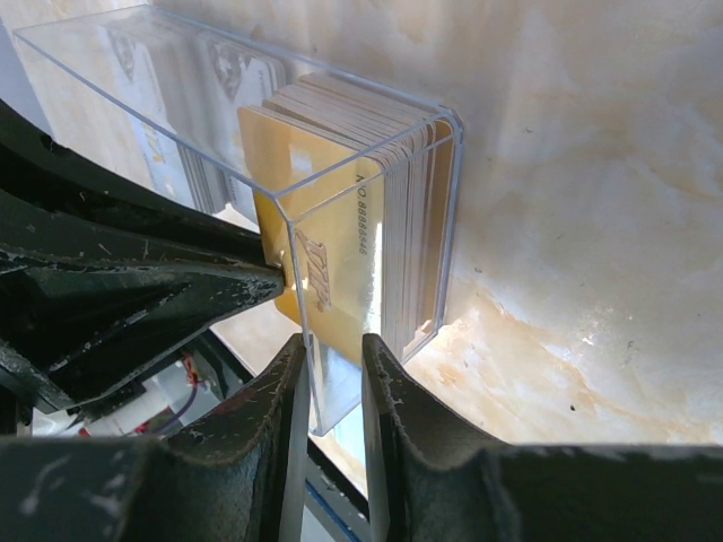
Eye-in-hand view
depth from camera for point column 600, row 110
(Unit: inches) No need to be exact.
4
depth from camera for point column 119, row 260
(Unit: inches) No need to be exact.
5
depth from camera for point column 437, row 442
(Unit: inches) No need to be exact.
3
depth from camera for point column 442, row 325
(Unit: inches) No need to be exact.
7
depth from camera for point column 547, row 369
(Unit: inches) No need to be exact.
6
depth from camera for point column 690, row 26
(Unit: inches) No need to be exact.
3
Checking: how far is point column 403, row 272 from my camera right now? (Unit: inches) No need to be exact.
6
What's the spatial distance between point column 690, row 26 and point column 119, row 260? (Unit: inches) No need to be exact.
5
